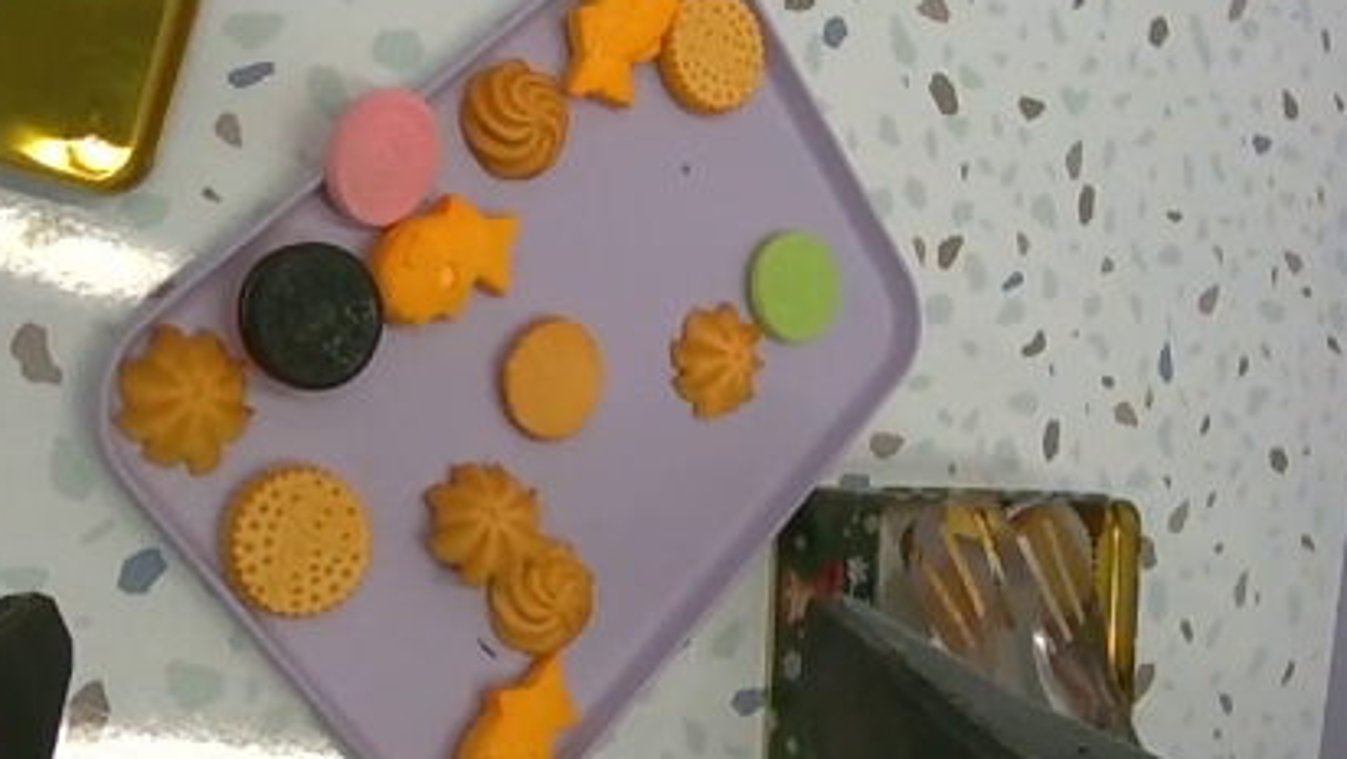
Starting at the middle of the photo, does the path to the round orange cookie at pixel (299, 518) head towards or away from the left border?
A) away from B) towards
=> B) towards
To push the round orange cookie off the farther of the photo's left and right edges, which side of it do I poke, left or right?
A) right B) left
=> B) left
